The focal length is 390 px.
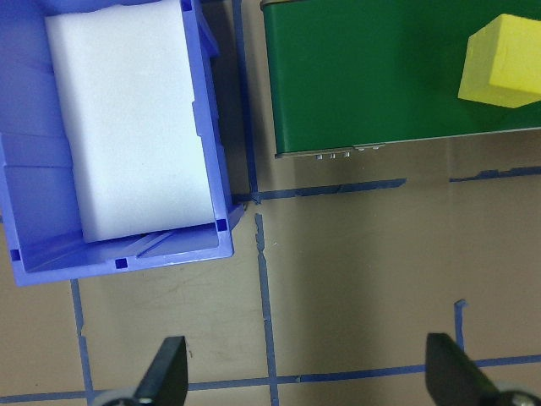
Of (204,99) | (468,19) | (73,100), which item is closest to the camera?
(204,99)

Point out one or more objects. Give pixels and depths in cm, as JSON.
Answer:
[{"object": "white foam slab", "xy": [127, 118], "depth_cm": 43.6}]

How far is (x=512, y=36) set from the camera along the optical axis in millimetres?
330

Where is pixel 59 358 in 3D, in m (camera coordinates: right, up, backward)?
(-0.279, -0.202, -0.508)

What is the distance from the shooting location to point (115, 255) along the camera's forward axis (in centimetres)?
36.2

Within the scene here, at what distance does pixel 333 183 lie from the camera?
0.47 metres

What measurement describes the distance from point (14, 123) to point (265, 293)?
32.3cm

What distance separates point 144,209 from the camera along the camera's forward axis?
44.3 centimetres

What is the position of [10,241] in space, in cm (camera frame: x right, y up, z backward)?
(-23.7, -3.4, -35.0)

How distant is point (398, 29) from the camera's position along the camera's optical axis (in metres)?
0.39

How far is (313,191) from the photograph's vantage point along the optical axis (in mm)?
476

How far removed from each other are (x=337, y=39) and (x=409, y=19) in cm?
7.4

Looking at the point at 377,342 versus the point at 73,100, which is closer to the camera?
the point at 73,100

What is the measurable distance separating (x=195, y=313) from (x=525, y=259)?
0.41m

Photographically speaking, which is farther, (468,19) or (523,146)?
(523,146)

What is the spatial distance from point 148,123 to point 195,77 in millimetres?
125

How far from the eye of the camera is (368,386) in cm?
49.8

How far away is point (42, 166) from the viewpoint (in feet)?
1.29
